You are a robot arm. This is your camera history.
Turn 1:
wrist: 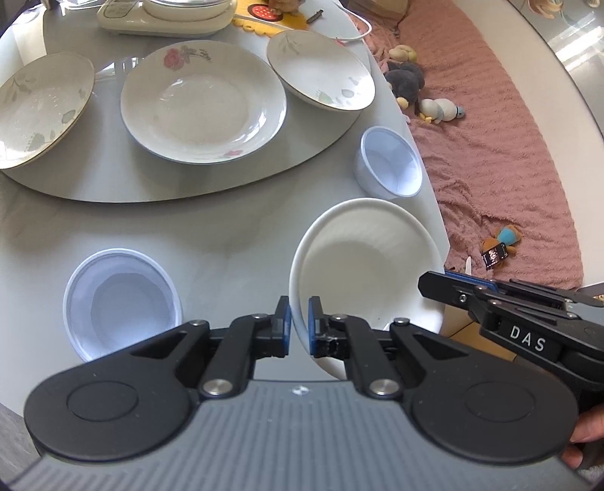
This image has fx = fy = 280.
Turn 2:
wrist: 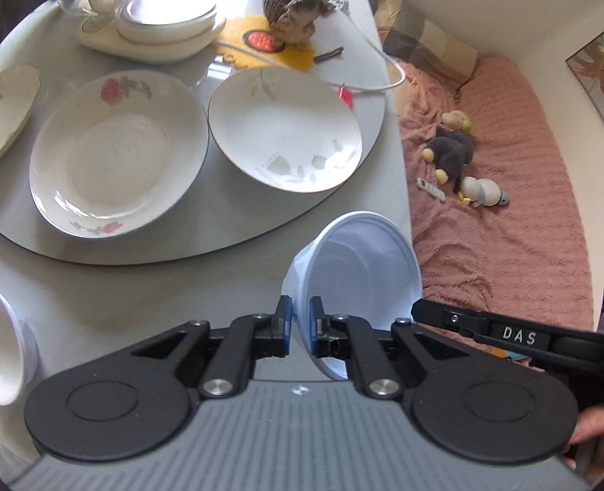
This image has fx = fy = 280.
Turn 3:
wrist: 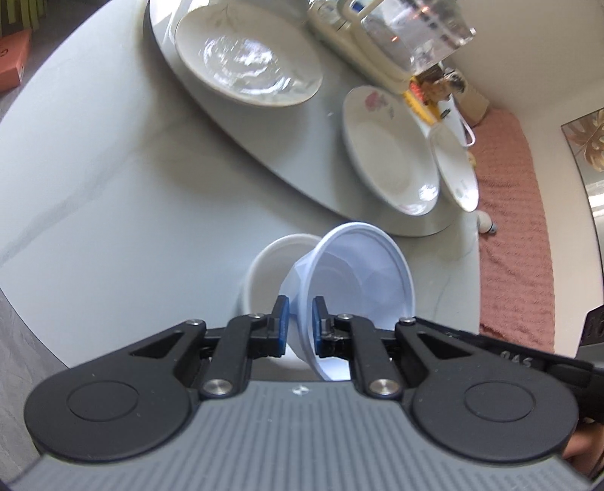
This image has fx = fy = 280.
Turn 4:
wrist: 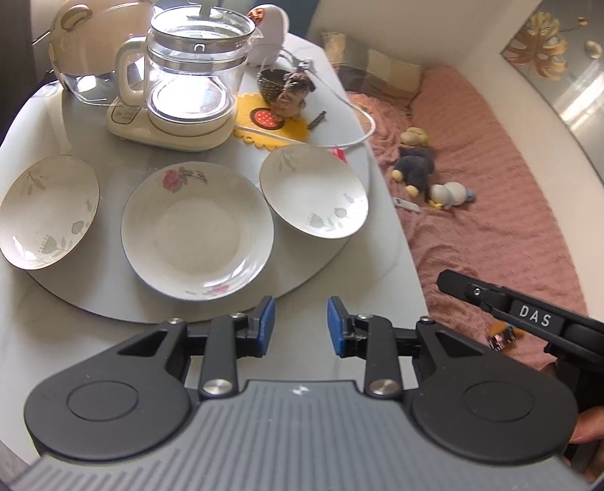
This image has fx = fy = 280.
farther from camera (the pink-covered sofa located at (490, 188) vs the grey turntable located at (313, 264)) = The pink-covered sofa
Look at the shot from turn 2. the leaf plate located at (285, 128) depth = 32.7 cm
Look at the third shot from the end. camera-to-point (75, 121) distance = 22.1 cm
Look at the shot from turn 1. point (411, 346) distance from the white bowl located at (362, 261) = 11.5 cm
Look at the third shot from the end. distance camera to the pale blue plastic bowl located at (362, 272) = 20.3 cm
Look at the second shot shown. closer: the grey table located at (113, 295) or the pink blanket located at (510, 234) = The grey table
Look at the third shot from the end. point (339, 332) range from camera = 10.7 cm
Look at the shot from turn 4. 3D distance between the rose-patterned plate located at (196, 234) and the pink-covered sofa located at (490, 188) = 141.1 cm
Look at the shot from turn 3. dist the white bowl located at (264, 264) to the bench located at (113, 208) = 14.8 cm
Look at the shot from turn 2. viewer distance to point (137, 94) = 25.9 cm
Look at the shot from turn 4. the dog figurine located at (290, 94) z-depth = 49.0 cm
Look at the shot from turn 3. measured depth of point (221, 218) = 27.0 cm
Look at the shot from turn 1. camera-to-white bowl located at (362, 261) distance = 19.3 cm
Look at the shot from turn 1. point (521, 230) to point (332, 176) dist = 114.2 cm
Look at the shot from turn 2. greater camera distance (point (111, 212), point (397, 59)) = Point (397, 59)
